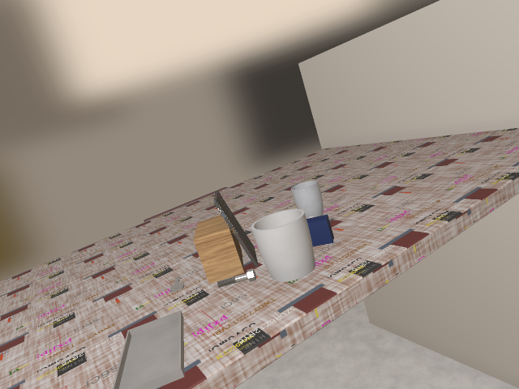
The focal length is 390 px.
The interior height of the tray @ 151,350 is 0.9 centimetres.
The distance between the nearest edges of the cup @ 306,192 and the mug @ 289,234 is 12.8 centimetres.
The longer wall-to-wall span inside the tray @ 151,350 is 13.0 centimetres.
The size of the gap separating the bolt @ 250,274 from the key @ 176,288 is 7.7 centimetres.
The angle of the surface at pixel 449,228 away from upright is 0 degrees.
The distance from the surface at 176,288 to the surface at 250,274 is 14.0 centimetres.
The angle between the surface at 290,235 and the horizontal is 89 degrees.
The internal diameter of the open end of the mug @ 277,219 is 7.0 centimetres.
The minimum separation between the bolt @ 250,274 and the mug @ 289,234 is 2.1 centimetres.
